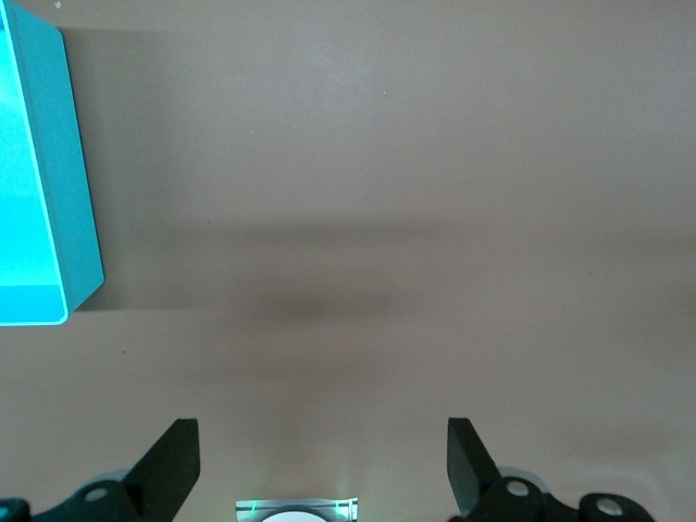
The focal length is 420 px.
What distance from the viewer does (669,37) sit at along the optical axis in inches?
19.86

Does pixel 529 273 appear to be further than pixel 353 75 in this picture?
Yes

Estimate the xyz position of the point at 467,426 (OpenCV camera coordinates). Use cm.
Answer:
(3.8, 5.3, 13.7)

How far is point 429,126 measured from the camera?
1.699ft

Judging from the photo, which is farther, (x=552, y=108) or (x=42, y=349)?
(x=42, y=349)

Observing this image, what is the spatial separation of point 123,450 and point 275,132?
52.5 cm

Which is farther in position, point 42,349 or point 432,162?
point 42,349

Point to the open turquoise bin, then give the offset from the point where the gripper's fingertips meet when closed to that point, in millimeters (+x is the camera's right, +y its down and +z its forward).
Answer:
(75, 208), offset (-304, -128, 313)

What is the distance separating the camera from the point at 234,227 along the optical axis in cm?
54.1

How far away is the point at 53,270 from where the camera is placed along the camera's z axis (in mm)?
538

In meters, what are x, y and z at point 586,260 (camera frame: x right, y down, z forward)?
(0.329, -0.007, 0.586)

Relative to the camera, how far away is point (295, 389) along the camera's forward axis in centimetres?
61.9

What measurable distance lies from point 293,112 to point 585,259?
44.1 centimetres

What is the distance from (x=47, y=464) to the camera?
2.074 ft

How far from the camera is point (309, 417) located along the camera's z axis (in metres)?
0.635

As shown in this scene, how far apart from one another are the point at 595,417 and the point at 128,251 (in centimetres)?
73.8

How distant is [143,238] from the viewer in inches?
21.17

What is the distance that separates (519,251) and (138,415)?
1.955 ft
